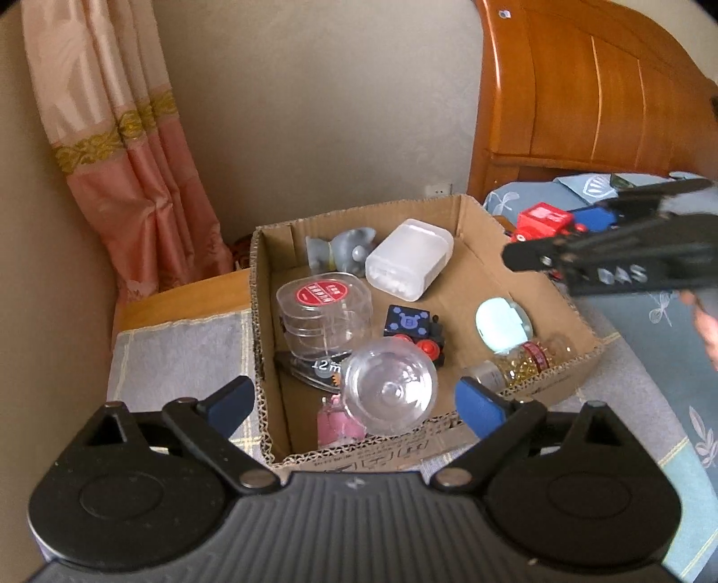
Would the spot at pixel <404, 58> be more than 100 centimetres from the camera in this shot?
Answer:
nope
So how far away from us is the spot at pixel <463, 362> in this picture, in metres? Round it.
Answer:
0.28 metres
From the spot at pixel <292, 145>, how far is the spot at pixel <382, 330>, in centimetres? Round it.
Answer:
66 centimetres
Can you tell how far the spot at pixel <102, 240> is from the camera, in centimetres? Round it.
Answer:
52 centimetres
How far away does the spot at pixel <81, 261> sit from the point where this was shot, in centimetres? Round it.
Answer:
47 centimetres
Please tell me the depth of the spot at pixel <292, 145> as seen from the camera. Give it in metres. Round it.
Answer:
0.78 metres
